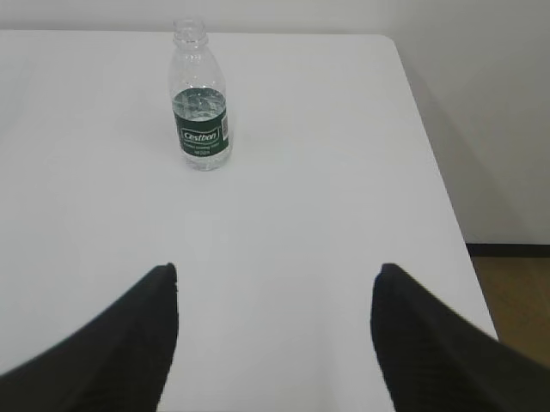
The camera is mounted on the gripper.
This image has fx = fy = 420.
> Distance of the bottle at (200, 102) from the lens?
0.432 m
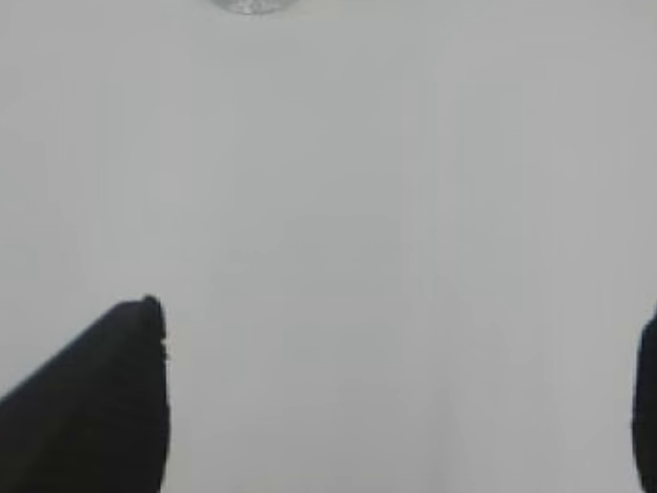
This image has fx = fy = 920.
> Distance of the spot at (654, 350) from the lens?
0.111 m
